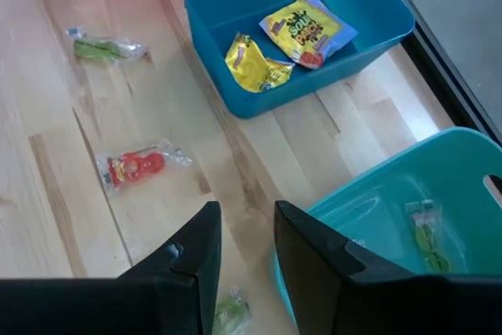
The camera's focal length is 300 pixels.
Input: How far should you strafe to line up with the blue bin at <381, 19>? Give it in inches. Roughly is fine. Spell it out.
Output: right by six inches
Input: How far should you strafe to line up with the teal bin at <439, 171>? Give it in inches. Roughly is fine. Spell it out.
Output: right by seven inches
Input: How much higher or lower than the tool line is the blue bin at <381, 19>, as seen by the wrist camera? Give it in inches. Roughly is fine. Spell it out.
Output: up by three inches
